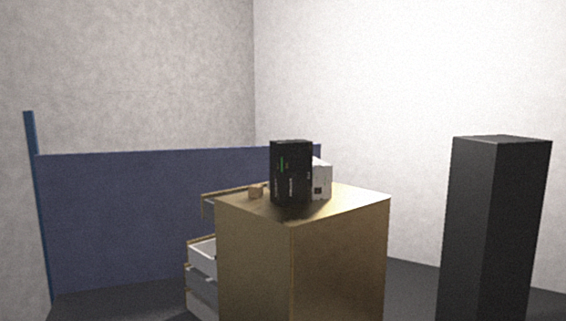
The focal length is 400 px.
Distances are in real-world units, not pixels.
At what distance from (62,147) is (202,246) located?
63.31 inches

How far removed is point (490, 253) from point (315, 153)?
1.162 metres

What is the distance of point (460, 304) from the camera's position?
224.0 cm

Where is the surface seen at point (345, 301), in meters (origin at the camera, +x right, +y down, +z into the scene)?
(0.171, 0.382, 1.048)

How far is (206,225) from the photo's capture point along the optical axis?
1.660 metres

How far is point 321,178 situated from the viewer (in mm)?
1080

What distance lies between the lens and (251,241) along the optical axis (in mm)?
995

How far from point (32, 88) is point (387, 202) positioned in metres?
2.158

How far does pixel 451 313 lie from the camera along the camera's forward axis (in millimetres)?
2316

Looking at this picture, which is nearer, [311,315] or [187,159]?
[311,315]

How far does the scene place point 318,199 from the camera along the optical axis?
1.089 meters

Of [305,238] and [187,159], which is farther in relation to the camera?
[187,159]

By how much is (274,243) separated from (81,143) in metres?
2.114

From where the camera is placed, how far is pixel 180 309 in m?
1.407

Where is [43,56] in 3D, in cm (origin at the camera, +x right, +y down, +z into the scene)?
(-137.2, -58.9, 235.6)

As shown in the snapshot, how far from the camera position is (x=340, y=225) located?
987 millimetres
